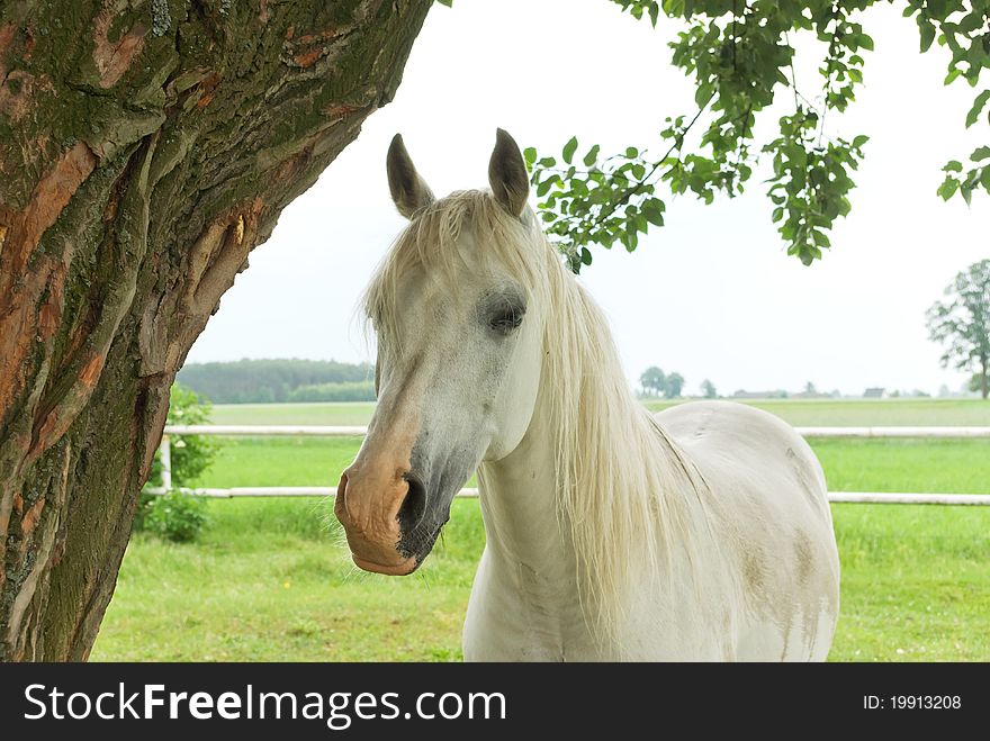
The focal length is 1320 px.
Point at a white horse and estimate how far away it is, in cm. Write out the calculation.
Pixel: (573, 458)
Endpoints: (379, 273), (825, 656)
Size in pixels = √((825 - 379)² + (656 - 273)²) = 588 px
Actual size ≈ 118.0 cm
Depth = focal length × actual size / size in pixels = 1320 × 118.0 / 588 = 264.9 cm
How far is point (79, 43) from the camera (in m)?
1.876
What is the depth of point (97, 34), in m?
1.881
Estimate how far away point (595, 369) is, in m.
2.652
